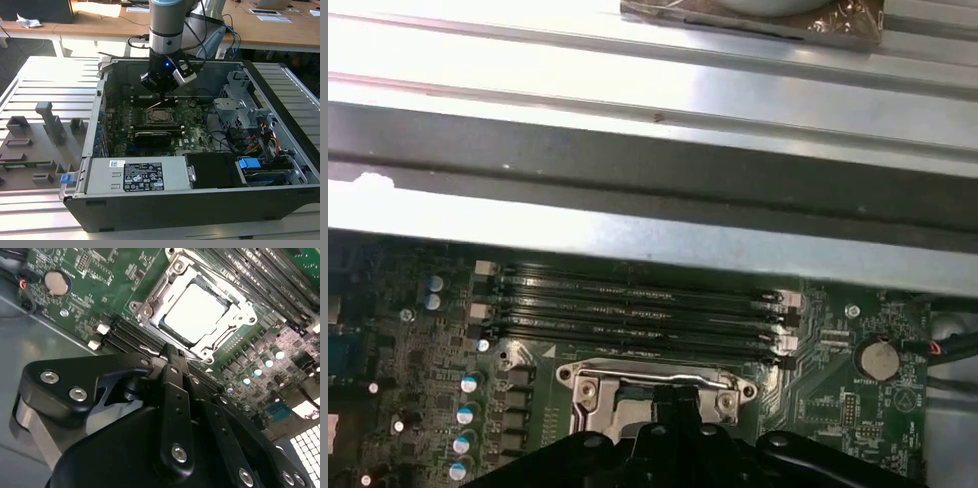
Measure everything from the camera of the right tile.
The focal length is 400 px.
Kindly provide the distance between the surface at (835, 149) and the surface at (799, 358). Roughly is fine.
About 131 millimeters.

When you look at this picture and think about how far things are from the camera, which would you say is nearer, the surface at (809, 319) or the surface at (835, 72)?
The surface at (809, 319).

Is distance camera to the surface at (356, 40) smaller than 470 millimeters? (Y/N)
Y.

Which one's further back, the surface at (662, 328) or the surface at (710, 125)?
The surface at (710, 125).

Of the surface at (835, 149) and the surface at (799, 358), which sits deeper in the scene?
The surface at (835, 149).

For the log: distance between the surface at (835, 72) and the surface at (356, 40)? Roughly is fine.
About 290 millimeters.

